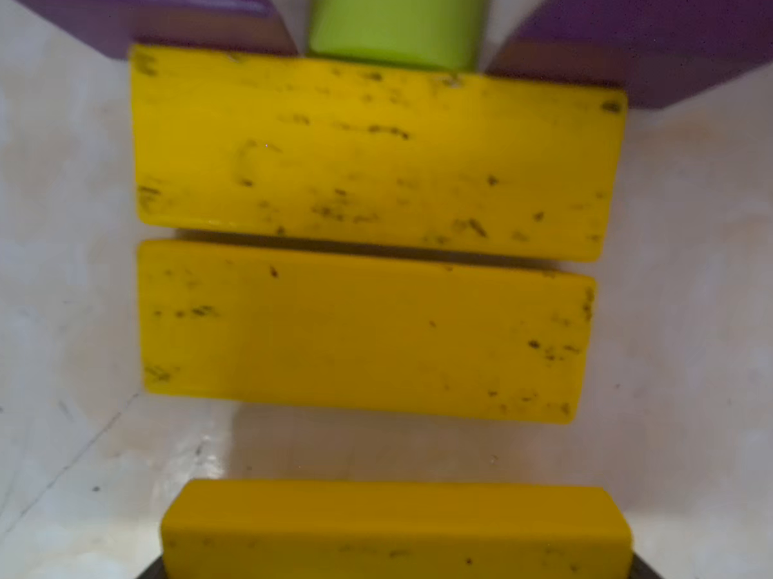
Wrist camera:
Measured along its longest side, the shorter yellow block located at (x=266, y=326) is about 91 millimeters.
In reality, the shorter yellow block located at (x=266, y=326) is 30 millimeters wide.
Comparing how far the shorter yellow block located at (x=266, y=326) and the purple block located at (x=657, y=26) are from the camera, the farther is the shorter yellow block.
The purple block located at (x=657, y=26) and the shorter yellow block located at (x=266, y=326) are 82 millimeters apart.
